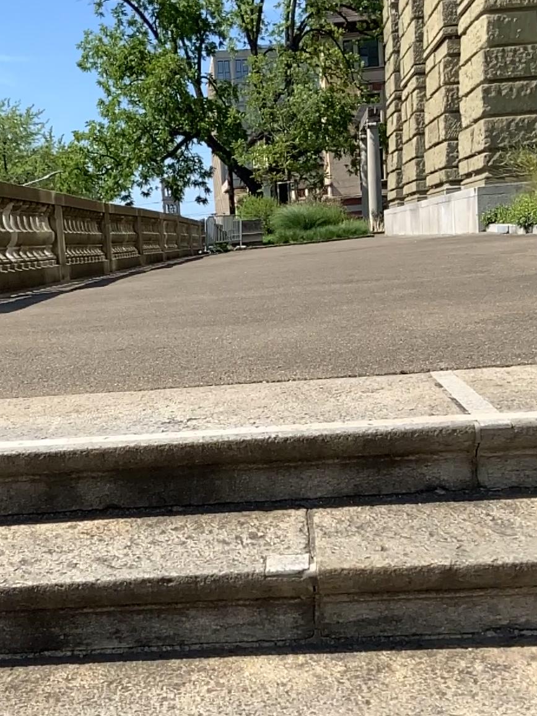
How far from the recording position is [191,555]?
165cm

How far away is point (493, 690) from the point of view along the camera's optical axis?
1435 millimetres

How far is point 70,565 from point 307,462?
50 centimetres

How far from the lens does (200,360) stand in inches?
106

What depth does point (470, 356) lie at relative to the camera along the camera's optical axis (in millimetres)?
2530

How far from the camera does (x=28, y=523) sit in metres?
1.83

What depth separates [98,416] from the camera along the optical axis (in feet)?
6.66

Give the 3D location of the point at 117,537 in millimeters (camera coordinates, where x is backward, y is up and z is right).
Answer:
(-1722, -313, -264)

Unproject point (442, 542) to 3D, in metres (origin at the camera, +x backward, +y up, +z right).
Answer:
(-1.65, -0.30, 0.29)

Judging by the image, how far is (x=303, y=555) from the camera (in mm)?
1619

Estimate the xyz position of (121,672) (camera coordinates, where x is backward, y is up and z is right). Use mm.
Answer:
(-1547, -493, -230)

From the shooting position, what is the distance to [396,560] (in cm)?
158

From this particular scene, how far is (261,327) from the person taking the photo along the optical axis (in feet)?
10.5
